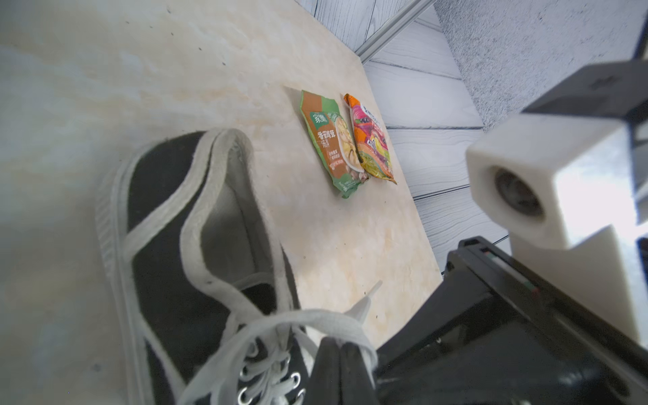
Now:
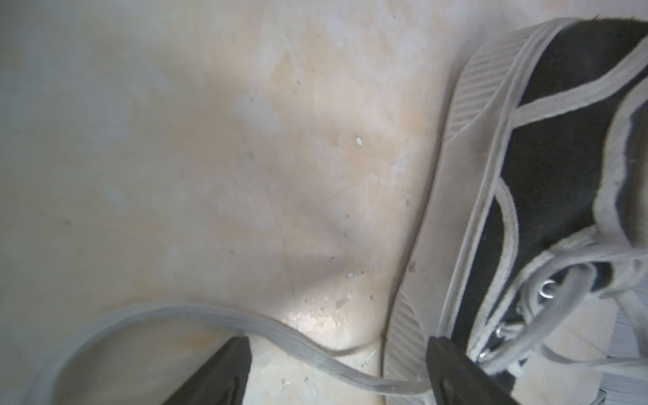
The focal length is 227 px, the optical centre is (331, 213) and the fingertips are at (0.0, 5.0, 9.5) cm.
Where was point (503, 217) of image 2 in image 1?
[155, 353]
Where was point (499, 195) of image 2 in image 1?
[146, 332]
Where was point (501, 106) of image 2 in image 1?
[117, 244]
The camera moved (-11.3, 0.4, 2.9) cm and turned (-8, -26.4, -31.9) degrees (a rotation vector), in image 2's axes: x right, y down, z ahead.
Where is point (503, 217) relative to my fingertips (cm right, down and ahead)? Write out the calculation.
In image 1: (155, 353)
Lens distortion: small
Corrected for the turn = (155, 353) rotated by (8, 26.4, 31.9) degrees = (260, 229)
Parallax in x = 260 - 503 = -243 px
Pixels from centre = 260 - 331 = -71 px
Depth = (focal length * move right - pixels from centre * move ahead) / parallax = (227 * (-11.3) - (-71) * 2.9) / (-243) = (-2565.1 - (-205.9)) / (-243) = -2359.2 / (-243) = 9.7 cm
Right of the camera = (x - centre x) * depth / focal length = (503 - 331) * 9.7 / 227 = 7.3 cm
Down from the camera = (y - centre y) * depth / focal length = (217 - 213) * 9.7 / 227 = 0.2 cm
From the fingertips = (right, down, depth) - fingertips = (7.3, 0.2, 9.7) - (0.0, 5.0, 9.5) = (7.3, -4.8, 0.2) cm
Between the fingers? no
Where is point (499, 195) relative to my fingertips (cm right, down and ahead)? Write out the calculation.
In image 1: (146, 332)
Lens distortion: small
Corrected for the turn = (146, 332) rotated by (8, 26.4, 31.9) degrees = (262, 213)
Parallax in x = 262 - 499 = -237 px
Pixels from centre = 262 - 331 = -69 px
Depth = (focal length * move right - pixels from centre * move ahead) / parallax = (227 * (-11.3) - (-69) * 2.9) / (-237) = (-2565.1 - (-200.1)) / (-237) = -2365 / (-237) = 10.0 cm
Right of the camera = (x - centre x) * depth / focal length = (499 - 331) * 10.0 / 227 = 7.4 cm
Down from the camera = (y - centre y) * depth / focal length = (195 - 213) * 10.0 / 227 = -0.8 cm
From the fingertips = (right, down, depth) - fingertips = (7.4, -0.8, 10.0) - (0.0, 5.0, 9.5) = (7.4, -5.8, 0.5) cm
Between the fingers? no
